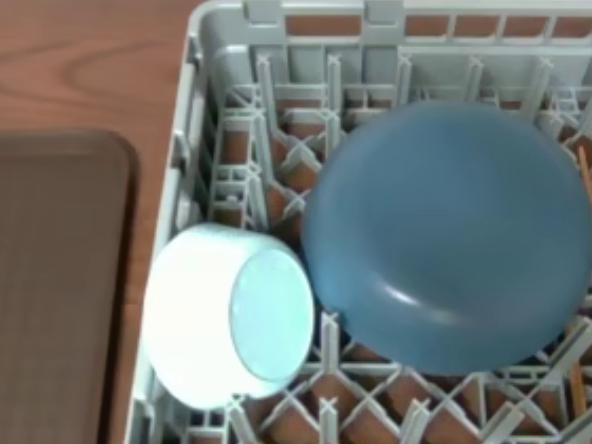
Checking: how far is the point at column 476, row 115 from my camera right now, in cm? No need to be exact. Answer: 46 cm
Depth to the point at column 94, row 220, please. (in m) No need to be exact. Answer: 0.57 m
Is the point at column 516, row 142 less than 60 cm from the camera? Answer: yep
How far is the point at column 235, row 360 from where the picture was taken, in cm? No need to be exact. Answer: 39 cm
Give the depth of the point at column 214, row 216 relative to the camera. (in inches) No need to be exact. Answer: 21 in
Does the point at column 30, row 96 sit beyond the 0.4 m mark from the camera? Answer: yep
